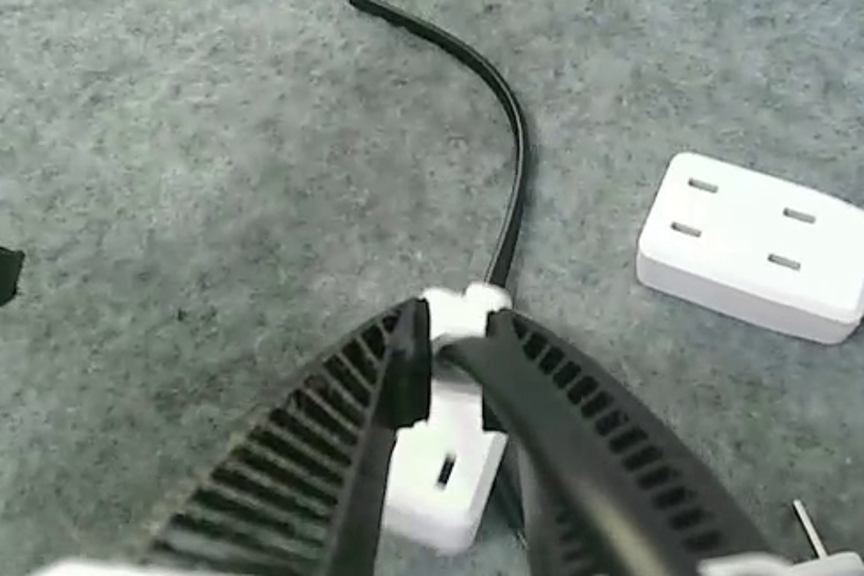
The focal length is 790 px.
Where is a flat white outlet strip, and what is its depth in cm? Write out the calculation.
Pixel: (764, 248)
Edges: (762, 325), (808, 188)
Apparent size = √((808 − 762)² + (325 − 188)²) = 145 px
Actual size ≈ 3.2 cm
Depth = focal length × actual size ÷ apparent size = 790 × 3.2 ÷ 145 = 17.4 cm
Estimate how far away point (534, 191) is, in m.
0.210
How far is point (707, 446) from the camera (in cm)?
17.3
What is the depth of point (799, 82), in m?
0.217
